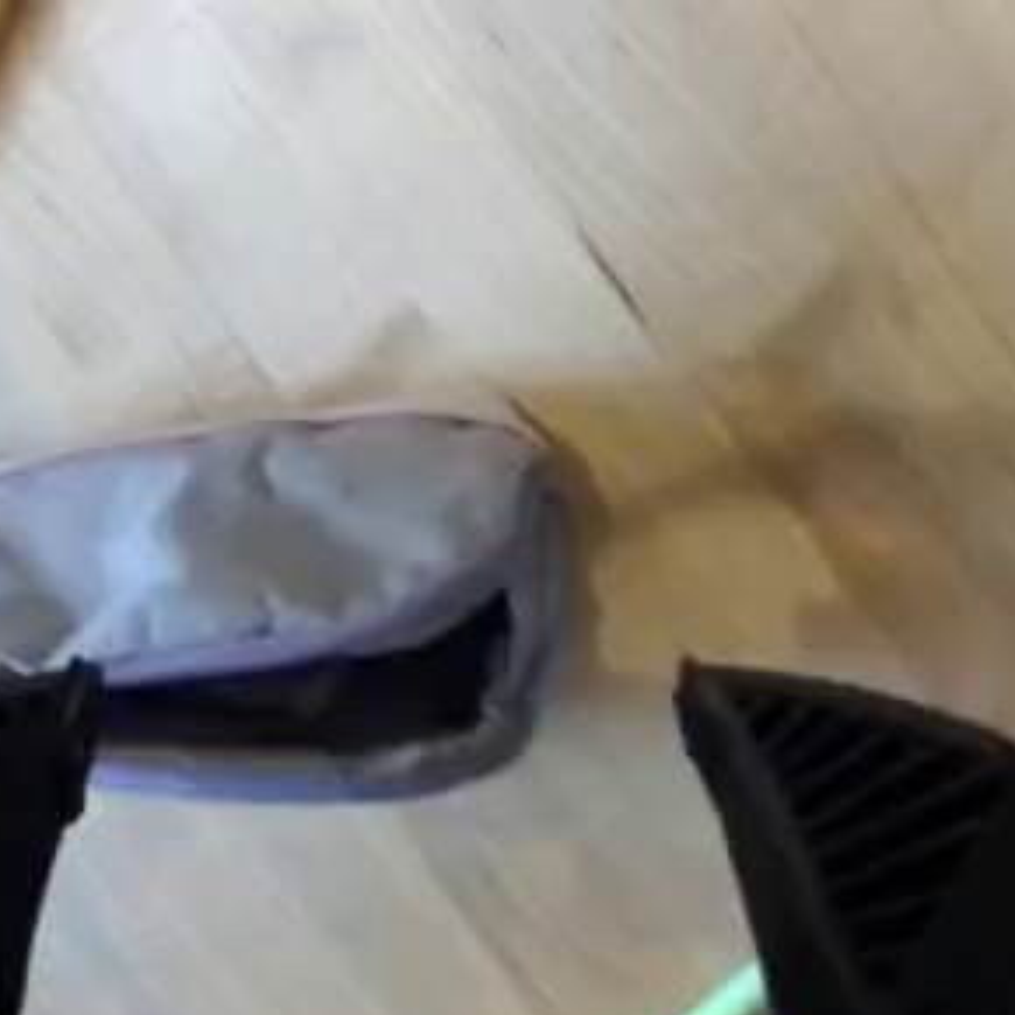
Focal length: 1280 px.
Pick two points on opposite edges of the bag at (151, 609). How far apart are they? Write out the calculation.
True span: about 8.9 cm
Opposite edges: (146, 440), (158, 789)
Span in pixels = sqrt((158 - 146)^2 + (789 - 440)^2) = 349 px
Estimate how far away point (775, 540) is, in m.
0.326
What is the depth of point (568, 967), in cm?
35.7
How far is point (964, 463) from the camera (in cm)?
31.1
